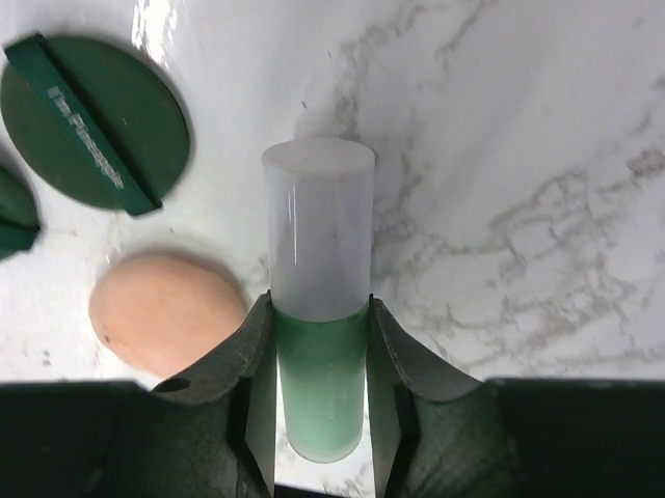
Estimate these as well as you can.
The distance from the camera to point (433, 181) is thirteen centimetres.
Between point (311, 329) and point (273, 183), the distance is five centimetres.
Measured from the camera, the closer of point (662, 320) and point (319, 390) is point (319, 390).
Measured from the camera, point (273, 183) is ten centimetres away.
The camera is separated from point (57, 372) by eighteen centimetres.
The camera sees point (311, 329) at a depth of twelve centimetres.
